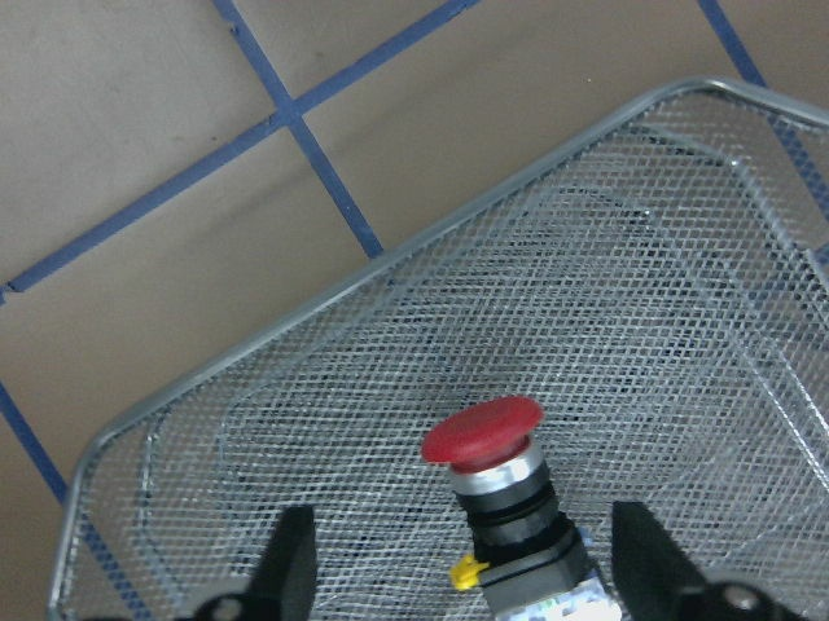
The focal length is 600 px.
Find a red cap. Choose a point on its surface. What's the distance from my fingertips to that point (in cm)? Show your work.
Where the fingertips would meet: at (461, 527), depth ≈ 16.0 cm
Red cap: at (482, 436), depth ≈ 24.1 cm
Ahead = object depth − fingertip depth = 24.1 − 16.0 = 8.1 cm
Right of the fingertips ≈ 1.4 cm
Down from the fingertips ≈ -0.7 cm
Straight-line distance = √(ahead² + right² + down²) = √(8.1² + 1.4² + (-0.7)²) = 8.2 cm
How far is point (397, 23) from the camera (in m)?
0.348
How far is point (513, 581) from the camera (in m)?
0.232
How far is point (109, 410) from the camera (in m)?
0.361
